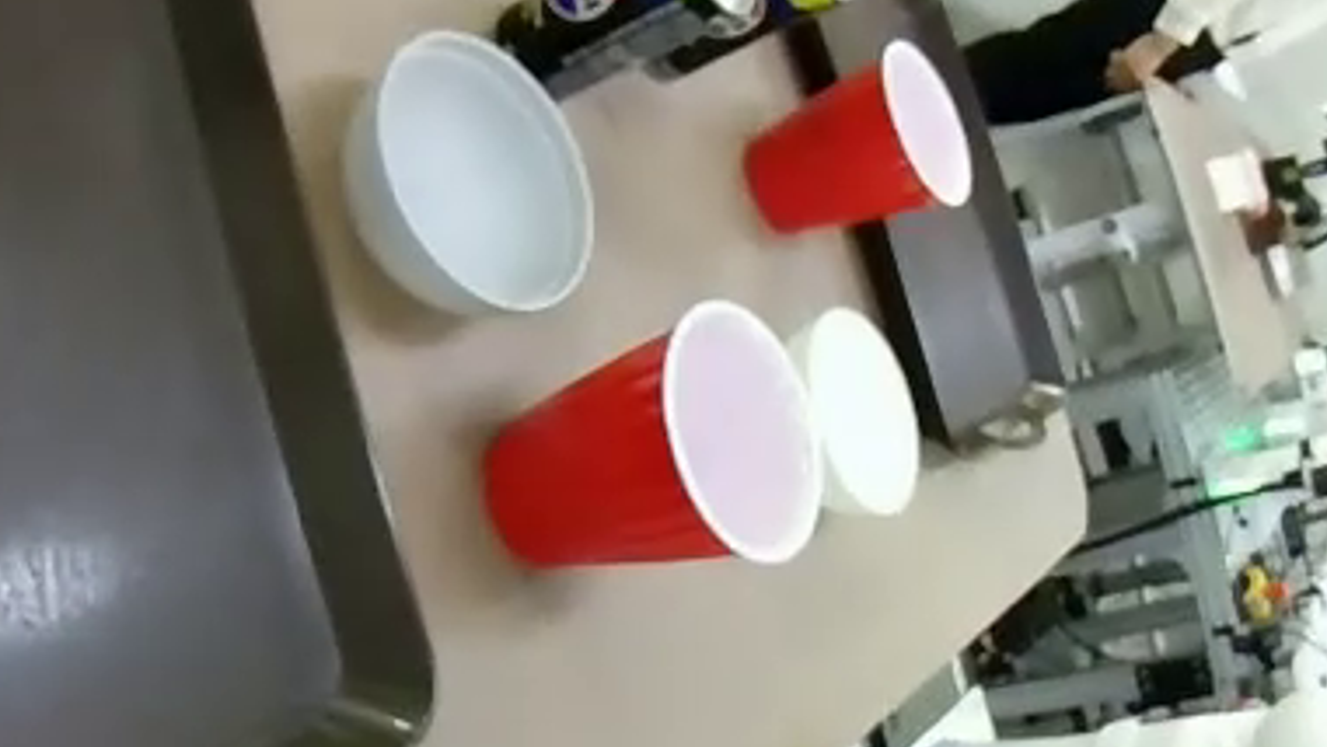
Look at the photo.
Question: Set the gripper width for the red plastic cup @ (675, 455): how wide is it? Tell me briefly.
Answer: Approximately 8.2 cm.

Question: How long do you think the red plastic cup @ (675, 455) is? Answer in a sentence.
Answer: I'd put the red plastic cup @ (675, 455) at 12.6 cm.

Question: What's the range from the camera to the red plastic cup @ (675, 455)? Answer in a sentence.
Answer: The red plastic cup @ (675, 455) sits about 44.5 cm away.

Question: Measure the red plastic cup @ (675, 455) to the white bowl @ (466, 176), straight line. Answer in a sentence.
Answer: It comes to 16.3 cm.

